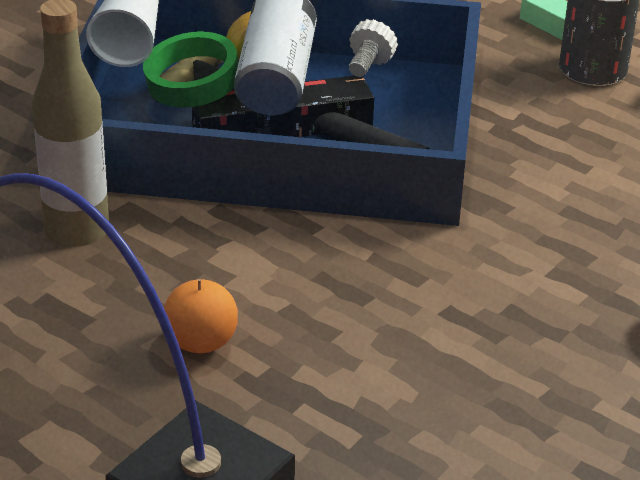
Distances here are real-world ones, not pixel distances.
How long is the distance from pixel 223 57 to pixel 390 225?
271mm

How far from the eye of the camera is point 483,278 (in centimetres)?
142.8

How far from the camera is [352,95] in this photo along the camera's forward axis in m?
1.592

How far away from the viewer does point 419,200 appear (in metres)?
1.478

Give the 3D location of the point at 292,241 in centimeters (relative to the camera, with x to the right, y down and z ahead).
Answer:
(-2.5, 0.1, 146.4)

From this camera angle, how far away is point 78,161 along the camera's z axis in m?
1.395

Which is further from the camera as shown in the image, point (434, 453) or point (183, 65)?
point (183, 65)

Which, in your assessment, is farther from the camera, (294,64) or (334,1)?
(334,1)

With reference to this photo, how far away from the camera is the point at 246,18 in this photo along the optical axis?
163.0 centimetres

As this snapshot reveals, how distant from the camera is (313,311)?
138.5 centimetres

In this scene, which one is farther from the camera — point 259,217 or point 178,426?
point 259,217

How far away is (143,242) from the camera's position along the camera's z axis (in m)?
1.457

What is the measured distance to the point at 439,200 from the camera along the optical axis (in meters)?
1.475

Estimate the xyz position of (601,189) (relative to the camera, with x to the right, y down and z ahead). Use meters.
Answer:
(0.274, -0.049, 1.544)

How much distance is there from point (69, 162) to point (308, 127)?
292mm

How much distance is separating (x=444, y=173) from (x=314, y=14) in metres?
0.238

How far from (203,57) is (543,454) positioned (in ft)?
2.062

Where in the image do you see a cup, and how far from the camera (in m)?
(123, 31), 1.635 m
